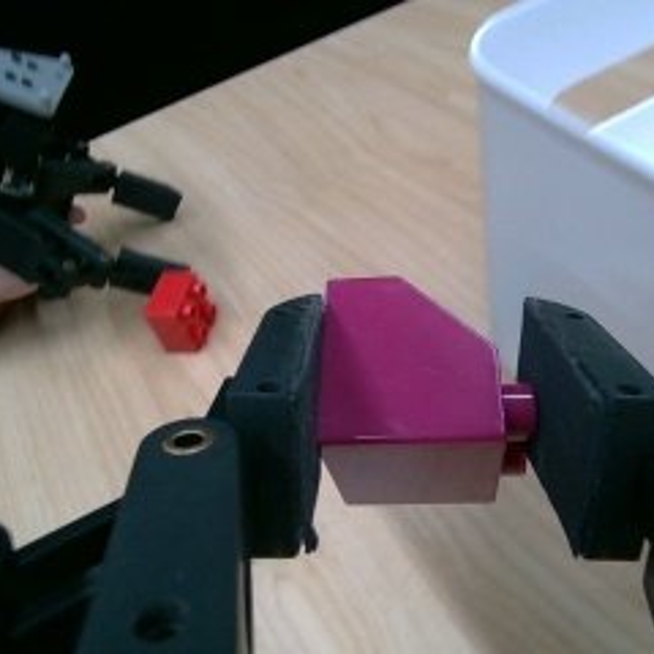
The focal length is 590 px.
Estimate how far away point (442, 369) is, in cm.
9.9
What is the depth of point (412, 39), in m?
0.536
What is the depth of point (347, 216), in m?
0.376
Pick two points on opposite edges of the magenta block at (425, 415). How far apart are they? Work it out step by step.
Real size ≈ 4.0 cm
Edge pixels: (425, 295), (425, 502)
Size in the image = 502 - 295 = 207 px
